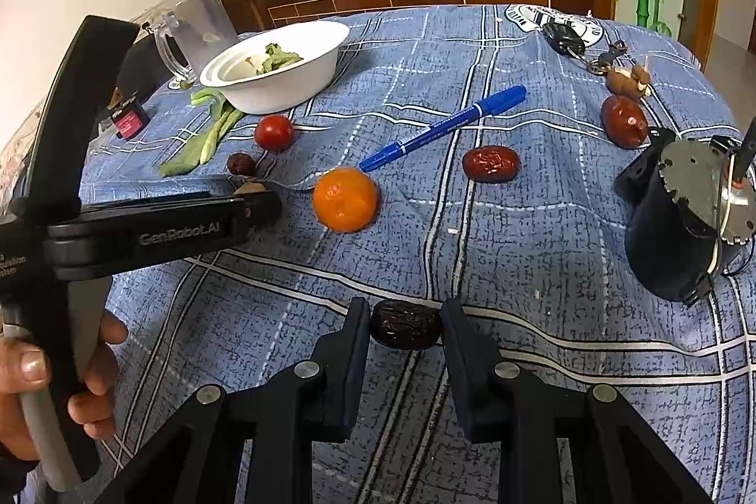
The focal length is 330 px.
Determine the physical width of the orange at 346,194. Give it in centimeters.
It's about 3cm across.
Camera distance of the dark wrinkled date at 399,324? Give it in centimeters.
Roughly 11cm from the viewpoint.
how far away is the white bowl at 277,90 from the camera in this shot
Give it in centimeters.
It's 25cm away.
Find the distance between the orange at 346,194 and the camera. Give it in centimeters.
About 16cm.
